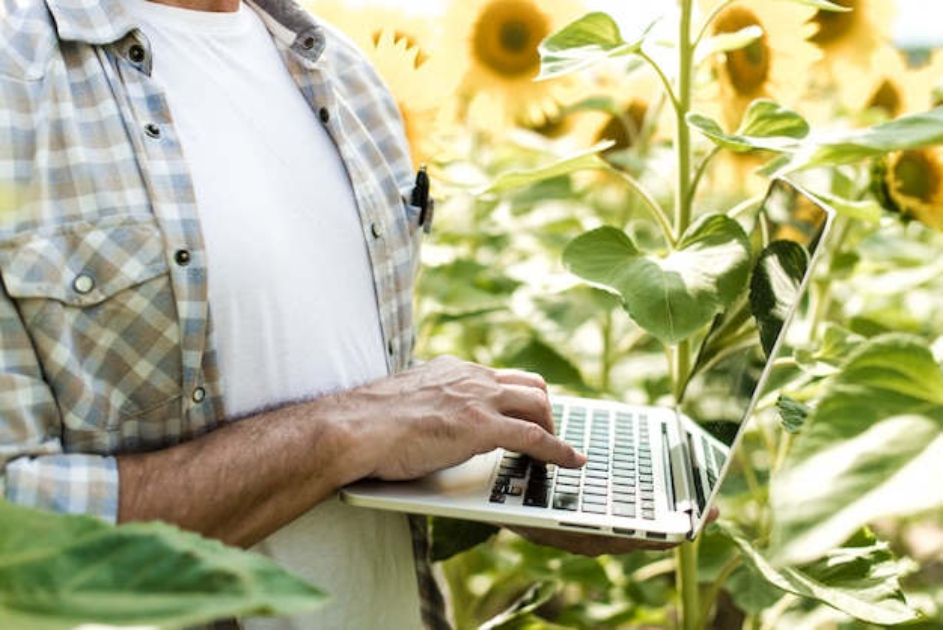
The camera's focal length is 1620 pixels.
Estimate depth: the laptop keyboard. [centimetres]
Seen from the camera, the laptop keyboard lies at a depth of 110.8 centimetres.

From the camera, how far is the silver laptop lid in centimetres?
The silver laptop lid is at a depth of 109.0 centimetres.

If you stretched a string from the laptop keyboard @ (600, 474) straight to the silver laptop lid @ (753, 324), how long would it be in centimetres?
The laptop keyboard @ (600, 474) and the silver laptop lid @ (753, 324) sit about 14.6 centimetres from each other.

